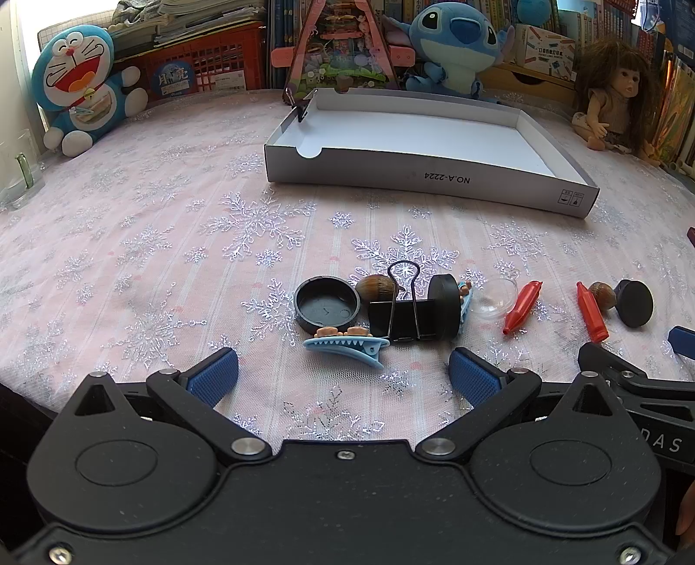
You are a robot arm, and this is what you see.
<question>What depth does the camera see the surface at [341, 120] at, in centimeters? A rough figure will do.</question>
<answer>38</answer>
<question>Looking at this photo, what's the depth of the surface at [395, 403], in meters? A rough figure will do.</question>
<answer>0.14</answer>
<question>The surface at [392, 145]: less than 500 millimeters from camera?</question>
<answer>Yes.</answer>
